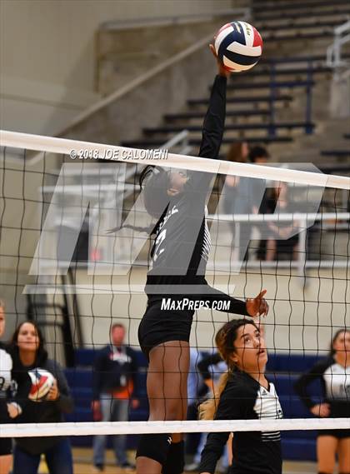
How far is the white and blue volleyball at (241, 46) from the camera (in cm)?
778.4
